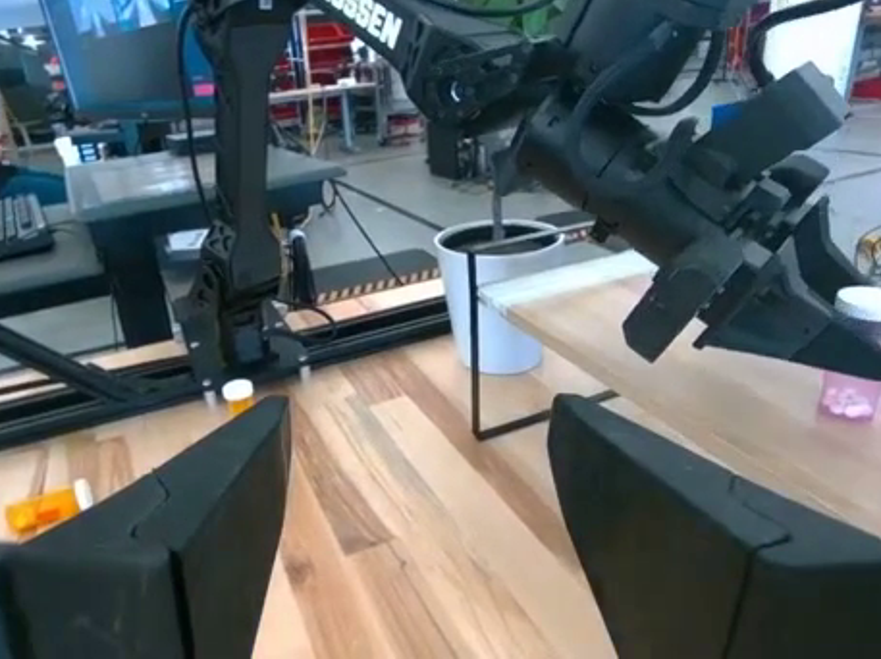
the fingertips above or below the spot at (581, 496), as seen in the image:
Above.
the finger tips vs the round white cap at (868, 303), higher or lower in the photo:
Lower.
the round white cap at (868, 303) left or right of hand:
Right.
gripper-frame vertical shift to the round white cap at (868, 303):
Down by 1.7 inches.
